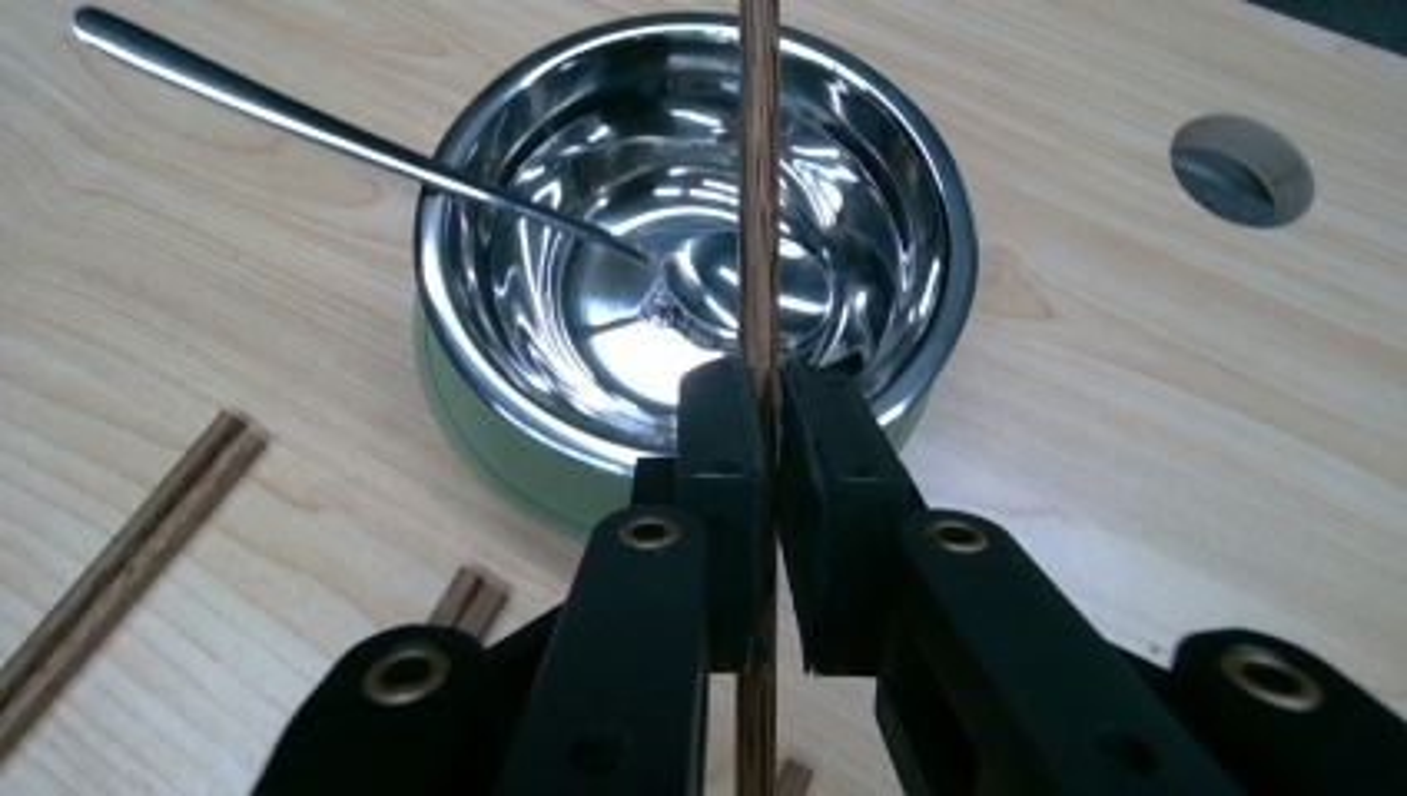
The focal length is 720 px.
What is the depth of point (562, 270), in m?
0.20
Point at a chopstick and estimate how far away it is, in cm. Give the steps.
Pixel: (44, 661)
Endpoints: (93, 564), (134, 598)
Size in pixels = √((134 - 93)² + (598 - 564)²) = 53 px
Physical size ≈ 1.4 cm
Depth = focal length · physical size / size in pixels = 720 · 1.4 / 53 = 19.0 cm
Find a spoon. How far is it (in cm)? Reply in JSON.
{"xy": [131, 41], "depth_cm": 14.5}
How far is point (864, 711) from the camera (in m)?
0.18
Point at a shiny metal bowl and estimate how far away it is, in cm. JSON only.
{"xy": [565, 333], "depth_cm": 20.0}
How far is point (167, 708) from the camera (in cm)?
18.0
